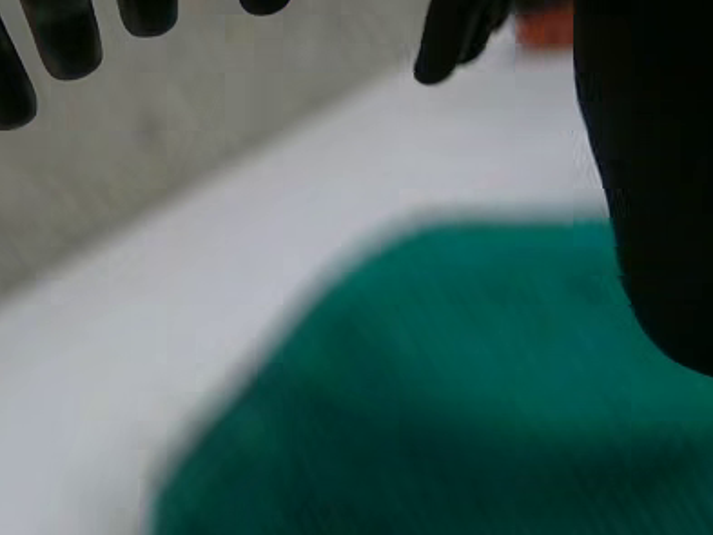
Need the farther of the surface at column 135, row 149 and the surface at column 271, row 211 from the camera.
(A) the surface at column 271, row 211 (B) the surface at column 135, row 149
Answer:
B
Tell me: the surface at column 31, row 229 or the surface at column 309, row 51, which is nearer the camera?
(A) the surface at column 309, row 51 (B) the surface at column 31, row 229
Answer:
B
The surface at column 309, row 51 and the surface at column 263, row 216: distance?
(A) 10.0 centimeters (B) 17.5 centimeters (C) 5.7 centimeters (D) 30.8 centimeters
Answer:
D
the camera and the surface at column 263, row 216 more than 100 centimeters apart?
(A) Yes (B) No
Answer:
B
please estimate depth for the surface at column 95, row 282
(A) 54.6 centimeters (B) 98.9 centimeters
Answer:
A
